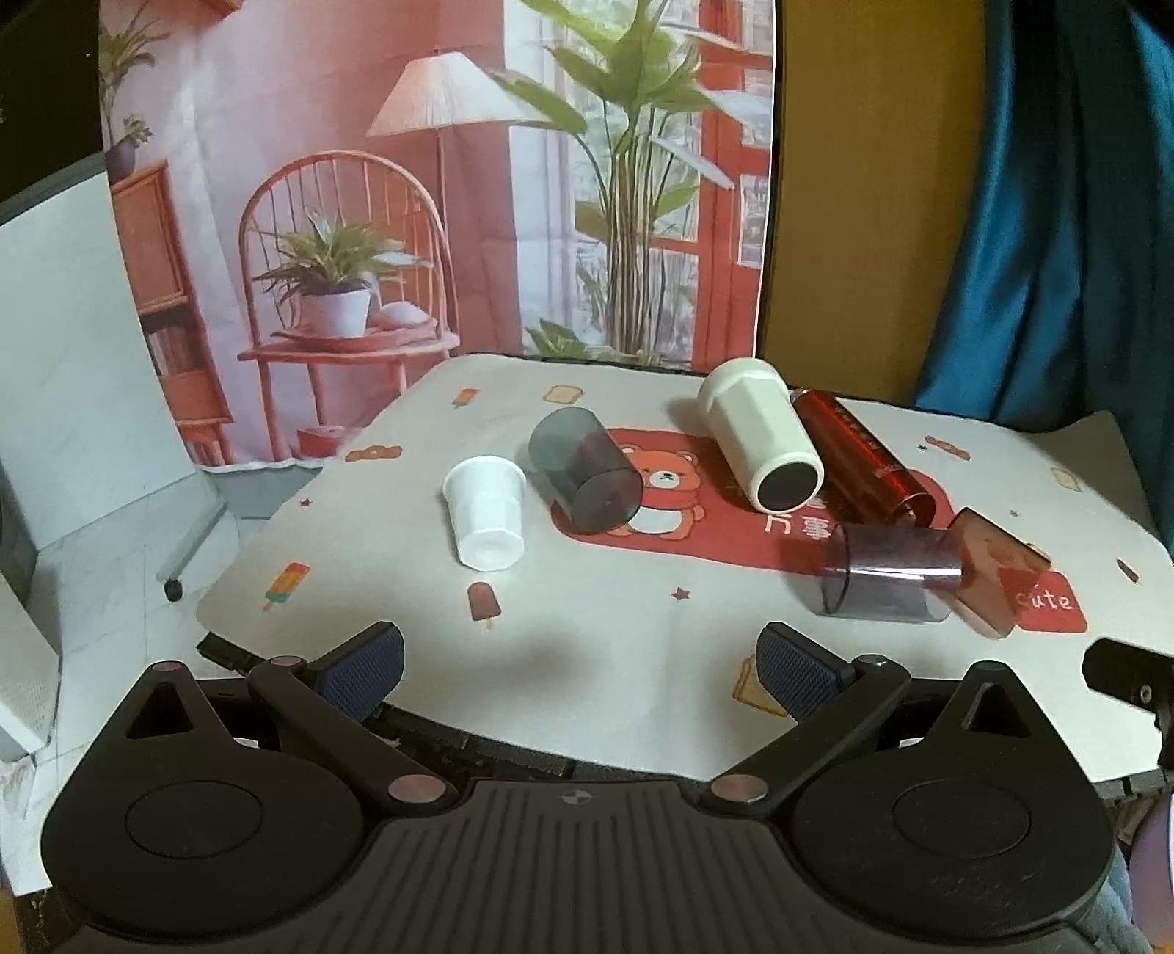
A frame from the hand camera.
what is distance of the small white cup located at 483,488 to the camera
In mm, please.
Roughly 397mm.
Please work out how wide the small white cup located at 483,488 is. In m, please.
Just about 0.054m.
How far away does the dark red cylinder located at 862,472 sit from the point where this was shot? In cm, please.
42.1cm or so.
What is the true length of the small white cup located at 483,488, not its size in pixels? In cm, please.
Roughly 8.5cm at its longest.
